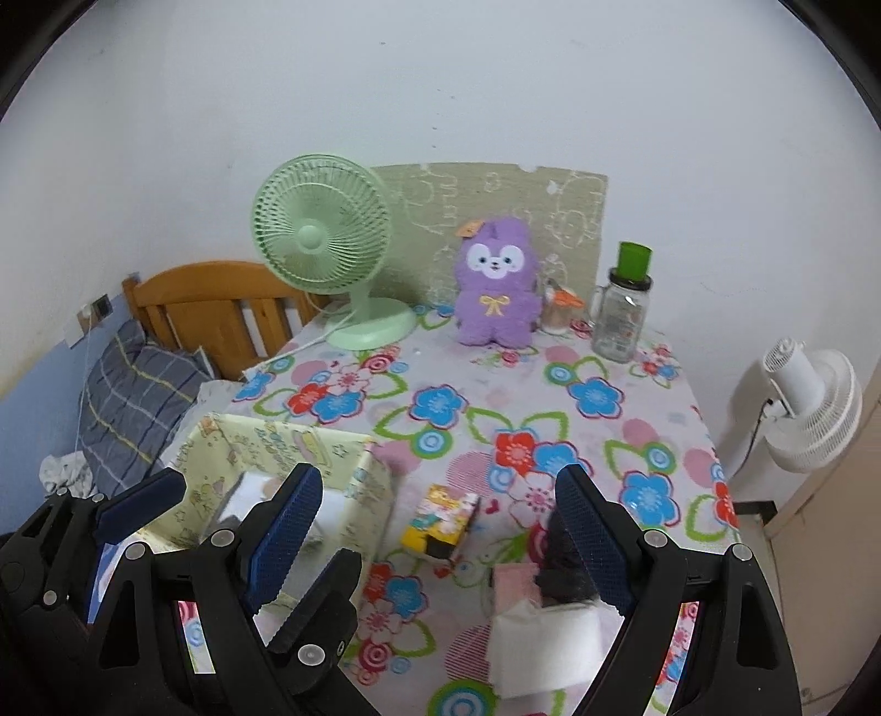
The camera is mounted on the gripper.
<question>Planning a pinch grasp on the purple plush toy located at (496,281): how wide is it?
A) 251 mm B) 134 mm</question>
<answer>B</answer>
<question>Estimate the camera's range to the white folded cloth located at (545,634).
A) 200 mm B) 363 mm</question>
<answer>A</answer>
<question>Of the yellow carton located at (438,524) and the purple plush toy located at (496,281), which sits deeper in the scene?
A) the purple plush toy B) the yellow carton</question>
<answer>A</answer>
